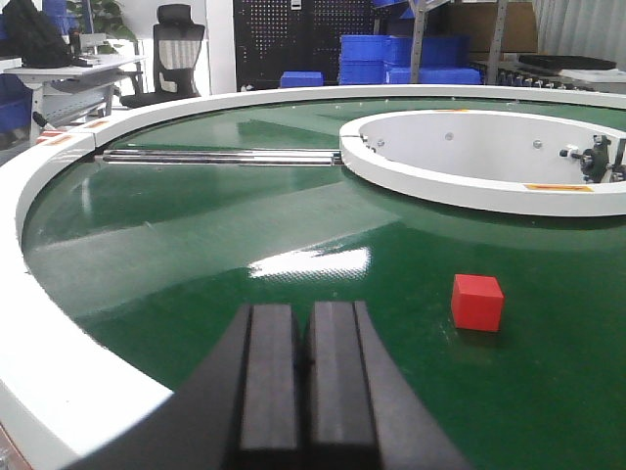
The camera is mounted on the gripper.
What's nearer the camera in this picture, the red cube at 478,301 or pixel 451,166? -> red cube at 478,301
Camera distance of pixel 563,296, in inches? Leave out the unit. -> 18.4
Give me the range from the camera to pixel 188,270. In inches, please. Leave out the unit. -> 20.2
